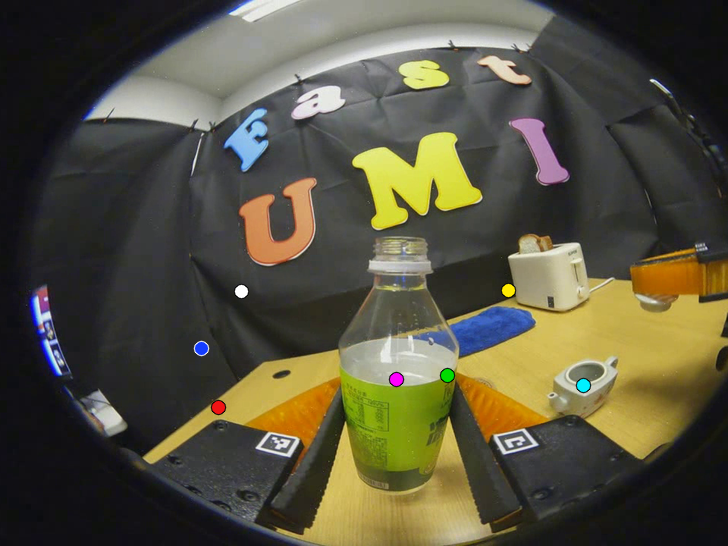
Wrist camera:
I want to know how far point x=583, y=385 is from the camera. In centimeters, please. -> 10.6 cm
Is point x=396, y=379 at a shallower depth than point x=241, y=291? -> yes
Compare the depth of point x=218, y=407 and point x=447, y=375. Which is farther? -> point x=218, y=407
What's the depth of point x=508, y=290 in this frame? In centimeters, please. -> 60.2 cm
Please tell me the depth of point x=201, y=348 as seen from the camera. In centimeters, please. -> 62.9 cm
